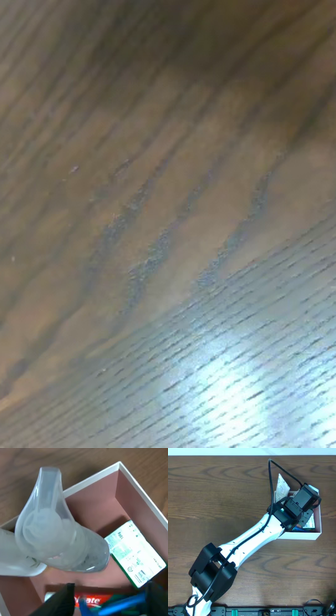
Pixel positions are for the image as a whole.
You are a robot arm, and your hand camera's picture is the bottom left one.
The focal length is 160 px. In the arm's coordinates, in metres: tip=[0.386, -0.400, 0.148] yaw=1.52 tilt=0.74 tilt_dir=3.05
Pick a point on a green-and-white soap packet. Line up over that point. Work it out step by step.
Green-and-white soap packet: at (137, 556)
Spot straight below the gripper: (102, 585)
Error right in the image ~ 0.047 m
Error up in the image ~ 0.038 m
Image right, in the arm's axes = (cos(yaw), sin(yaw)) = (cos(1.52), sin(1.52)) = (0.051, 0.999)
Image up, in the arm's axes = (-sin(yaw), cos(yaw)) = (-0.999, 0.051)
Move = error right * image right + error up * image up = 0.047 * (0.051, 0.999) + 0.038 * (-0.999, 0.051) = (-0.036, 0.049) m
Target = tip + move = (0.386, -0.400) + (-0.036, 0.049) = (0.350, -0.351) m
Distance to move = sqrt((-0.036)**2 + 0.049**2) = 0.061 m
Lined up before moving (within 0.02 m)? 0.061 >= 0.02, so no
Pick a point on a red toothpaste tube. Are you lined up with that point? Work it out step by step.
Red toothpaste tube: at (91, 601)
Spot straight below the gripper: (102, 585)
Error right in the image ~ -0.014 m
Error up in the image ~ -0.021 m
Image right, in the arm's axes = (cos(yaw), sin(yaw)) = (cos(1.52), sin(1.52)) = (0.051, 0.999)
Image up, in the arm's axes = (-sin(yaw), cos(yaw)) = (-0.999, 0.051)
Move = error right * image right + error up * image up = -0.014 * (0.051, 0.999) + (-0.021) * (-0.999, 0.051) = (0.020, -0.015) m
Target = tip + move = (0.386, -0.400) + (0.020, -0.015) = (0.406, -0.415) m
Distance to move = sqrt(0.020**2 + (-0.015)**2) = 0.025 m
Lined up (within 0.02 m)? 0.025 >= 0.02, so no
